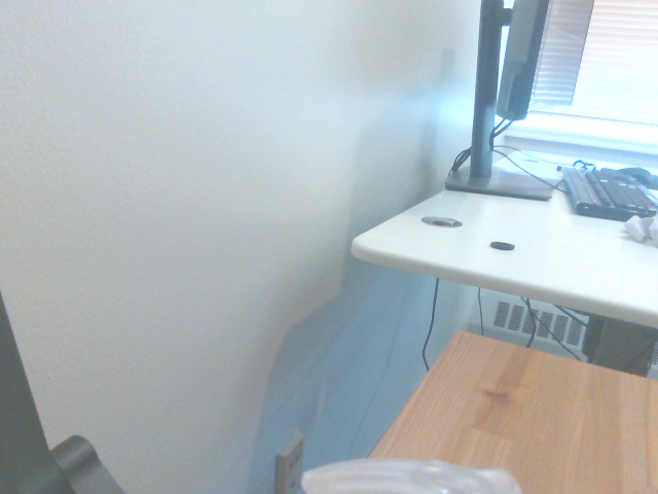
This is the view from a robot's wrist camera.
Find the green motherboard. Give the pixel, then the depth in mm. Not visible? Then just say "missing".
missing

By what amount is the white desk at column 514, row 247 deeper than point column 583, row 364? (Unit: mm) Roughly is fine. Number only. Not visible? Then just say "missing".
354

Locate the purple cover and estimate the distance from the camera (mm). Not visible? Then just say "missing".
missing

